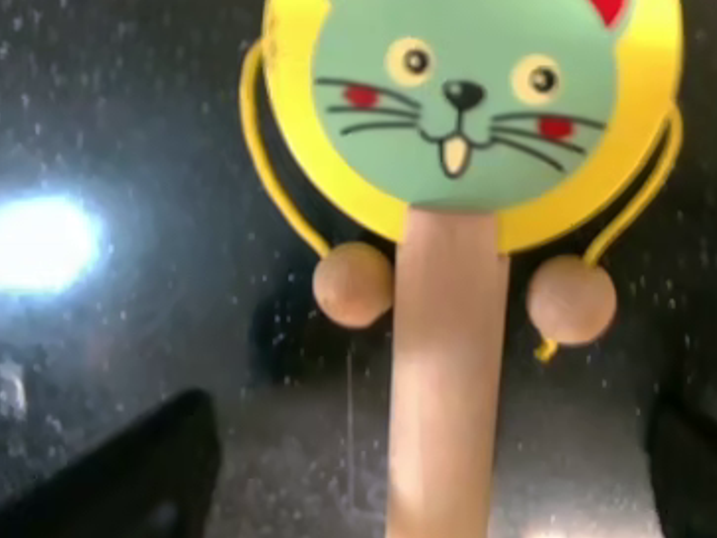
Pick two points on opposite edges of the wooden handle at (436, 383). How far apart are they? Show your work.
Physical size ≈ 1.5 cm
Edge pixels: (391, 382), (499, 386)
Size in pixels = √((499 − 391)² + (386 − 382)²) = 108 px
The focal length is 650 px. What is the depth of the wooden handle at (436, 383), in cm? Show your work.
Depth = focal length × physical size / size in pixels = 650 × 1.5 / 108 = 9.0 cm
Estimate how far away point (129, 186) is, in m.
0.098
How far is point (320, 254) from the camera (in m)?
0.093
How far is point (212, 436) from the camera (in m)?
0.104
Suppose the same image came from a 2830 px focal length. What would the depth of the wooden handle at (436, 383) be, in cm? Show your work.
Depth = focal length × physical size / size in pixels = 2830 × 1.5 / 108 = 39.3 cm
